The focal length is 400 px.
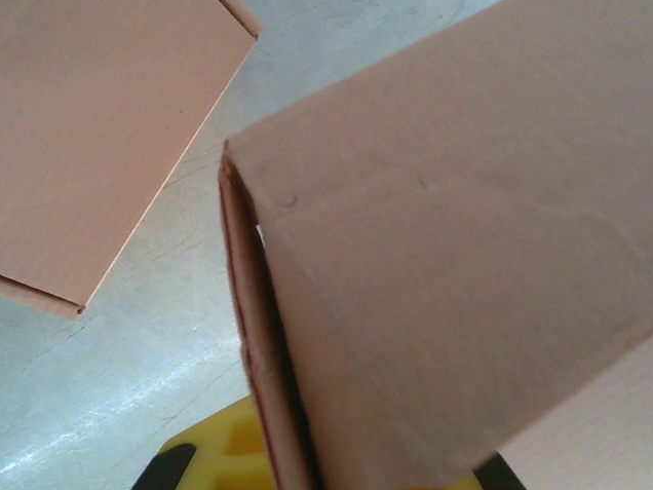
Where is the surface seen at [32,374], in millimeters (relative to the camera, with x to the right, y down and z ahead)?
(-141, 62, 190)

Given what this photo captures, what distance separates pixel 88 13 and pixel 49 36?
0.052 ft

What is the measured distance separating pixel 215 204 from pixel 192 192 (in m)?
0.015

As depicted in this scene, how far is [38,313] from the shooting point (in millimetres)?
187

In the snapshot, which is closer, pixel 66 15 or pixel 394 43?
pixel 66 15

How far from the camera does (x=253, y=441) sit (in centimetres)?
7.0

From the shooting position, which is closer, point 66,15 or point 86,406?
point 66,15

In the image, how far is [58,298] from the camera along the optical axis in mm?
155

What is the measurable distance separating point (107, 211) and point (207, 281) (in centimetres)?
8.7

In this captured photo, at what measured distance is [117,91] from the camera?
153 millimetres

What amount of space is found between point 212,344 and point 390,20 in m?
0.253

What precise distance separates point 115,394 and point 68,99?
0.506 ft

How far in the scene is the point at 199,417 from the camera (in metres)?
0.252

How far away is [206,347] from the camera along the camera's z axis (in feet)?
0.805

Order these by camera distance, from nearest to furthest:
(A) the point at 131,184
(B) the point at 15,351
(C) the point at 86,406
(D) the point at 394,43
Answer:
(A) the point at 131,184, (B) the point at 15,351, (C) the point at 86,406, (D) the point at 394,43

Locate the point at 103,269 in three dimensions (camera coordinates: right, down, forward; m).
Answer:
(-0.091, 0.010, 0.163)

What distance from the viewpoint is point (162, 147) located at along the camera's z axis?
0.551 ft

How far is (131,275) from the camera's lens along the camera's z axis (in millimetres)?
210

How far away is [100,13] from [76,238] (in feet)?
0.275

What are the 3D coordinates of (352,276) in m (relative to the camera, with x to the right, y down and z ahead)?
(0.004, 0.005, 0.068)

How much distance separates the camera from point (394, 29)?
0.290 meters

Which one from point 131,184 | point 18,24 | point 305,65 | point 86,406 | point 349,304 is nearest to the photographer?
point 349,304

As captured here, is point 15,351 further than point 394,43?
No
